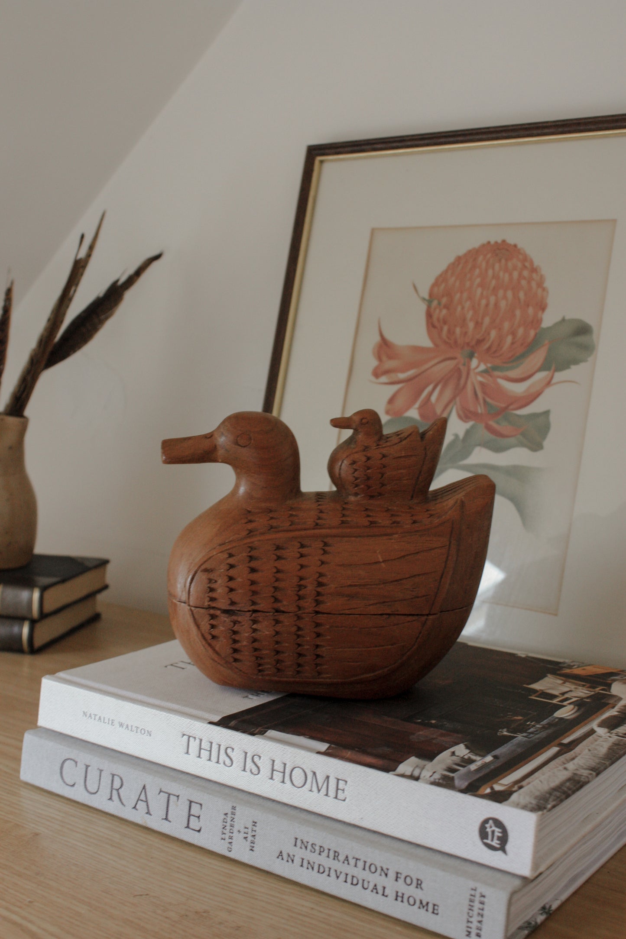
Q: Hey, how wide's the wooden duck trinket box?
A: 16.1 cm
Q: How long is it, the book spine seen at 290,773?
A: 23.3 cm
Q: What is the direct line distance between the book spine seen at 290,773 and the wooden duck trinket box seen at 328,560?
A: 10.5 cm
Q: Please report the distance between the lens and the wooden duck trinket box.
A: 58.0 cm
